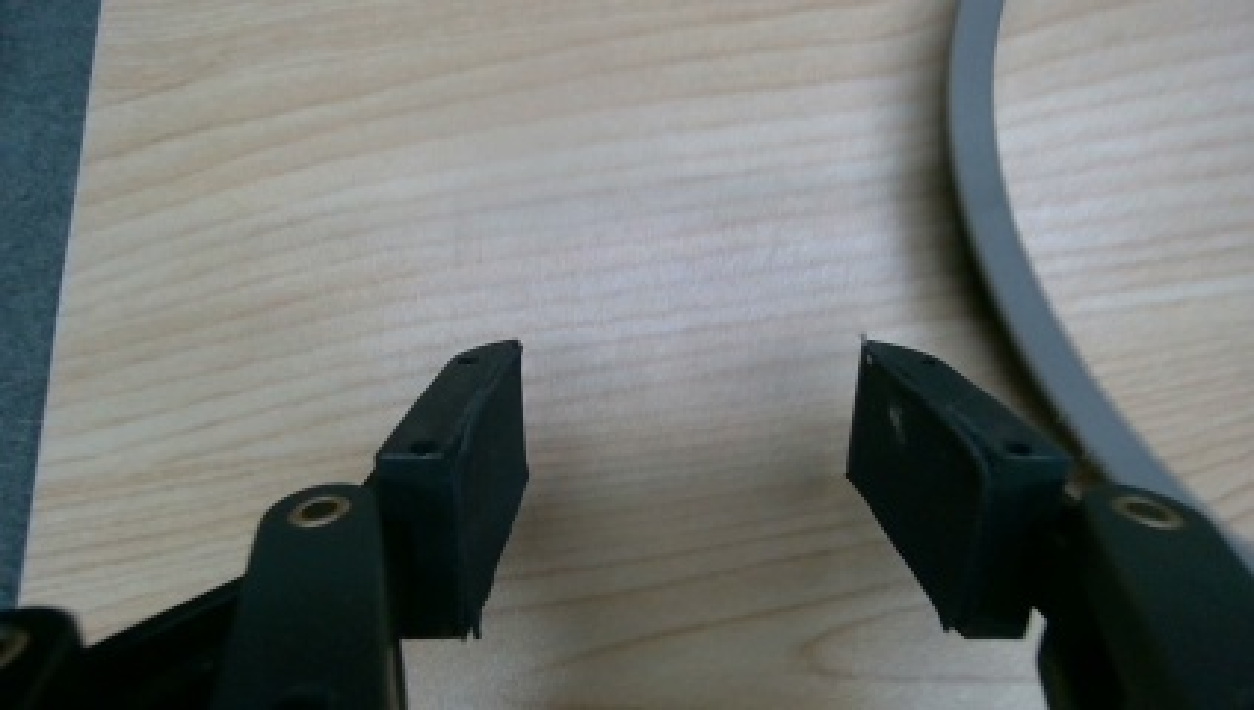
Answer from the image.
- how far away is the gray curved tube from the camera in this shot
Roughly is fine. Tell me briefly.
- The gray curved tube sits about 10 cm away.
